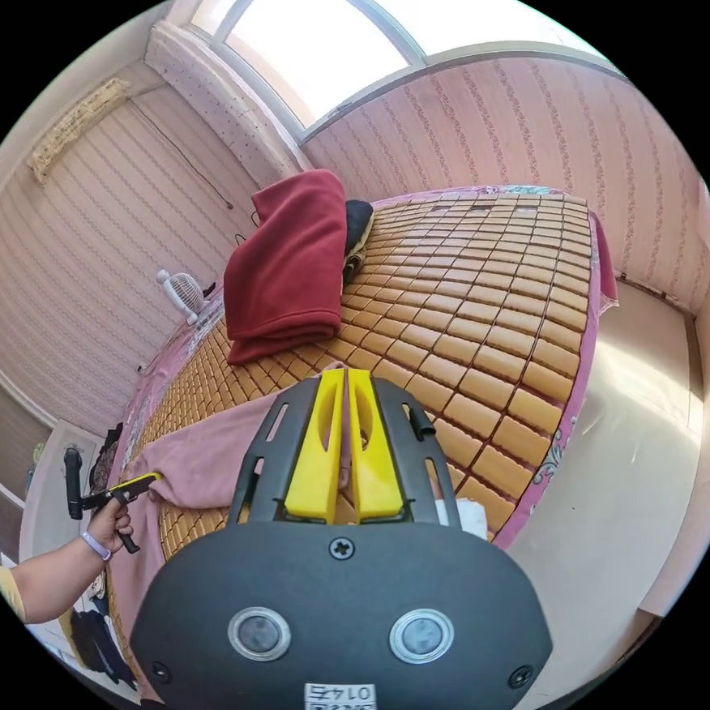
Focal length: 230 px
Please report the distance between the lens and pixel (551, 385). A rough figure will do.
110 mm.
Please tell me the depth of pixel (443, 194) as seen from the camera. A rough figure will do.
349 mm.
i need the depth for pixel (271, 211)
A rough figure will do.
331 mm.
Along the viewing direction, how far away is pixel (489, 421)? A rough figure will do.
120 mm.
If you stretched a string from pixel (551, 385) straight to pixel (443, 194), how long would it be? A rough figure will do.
397 mm.
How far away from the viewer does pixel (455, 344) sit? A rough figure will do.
165 mm.
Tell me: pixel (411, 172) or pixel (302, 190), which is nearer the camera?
Pixel (302, 190).
